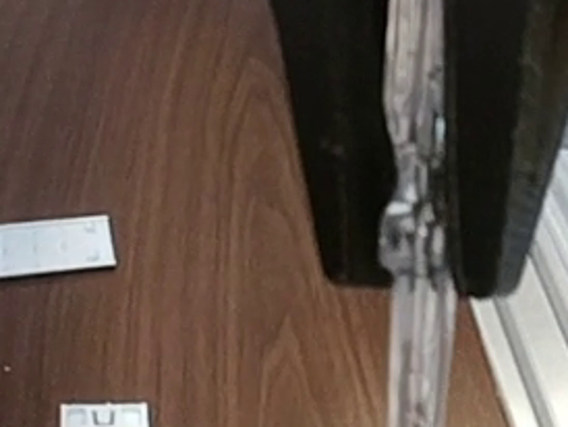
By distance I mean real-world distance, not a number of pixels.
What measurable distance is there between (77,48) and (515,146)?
0.382m

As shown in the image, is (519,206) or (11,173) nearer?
(519,206)

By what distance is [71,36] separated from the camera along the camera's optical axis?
419mm

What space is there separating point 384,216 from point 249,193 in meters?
0.261

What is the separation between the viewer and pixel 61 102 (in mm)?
370

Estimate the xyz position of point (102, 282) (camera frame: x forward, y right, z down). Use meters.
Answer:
(0.289, -0.077, 0.030)

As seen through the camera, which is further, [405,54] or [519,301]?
[519,301]

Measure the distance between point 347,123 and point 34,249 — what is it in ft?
0.804

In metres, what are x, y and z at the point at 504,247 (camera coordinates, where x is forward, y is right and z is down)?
(0.076, 0.025, 0.004)

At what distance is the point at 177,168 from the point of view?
34.6 cm

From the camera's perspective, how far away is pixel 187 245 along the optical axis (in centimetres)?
31.1

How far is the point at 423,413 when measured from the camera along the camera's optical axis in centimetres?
8.4

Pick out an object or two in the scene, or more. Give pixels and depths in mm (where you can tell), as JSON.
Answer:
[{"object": "clear-handled screwdriver", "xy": [419, 396]}, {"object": "white remote control", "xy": [108, 421], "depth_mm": 221}]

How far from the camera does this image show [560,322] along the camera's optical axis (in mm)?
305

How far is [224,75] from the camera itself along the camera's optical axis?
41.0 centimetres

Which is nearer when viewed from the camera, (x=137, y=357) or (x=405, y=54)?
(x=405, y=54)

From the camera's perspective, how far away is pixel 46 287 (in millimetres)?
282

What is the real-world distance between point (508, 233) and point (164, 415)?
0.201 m
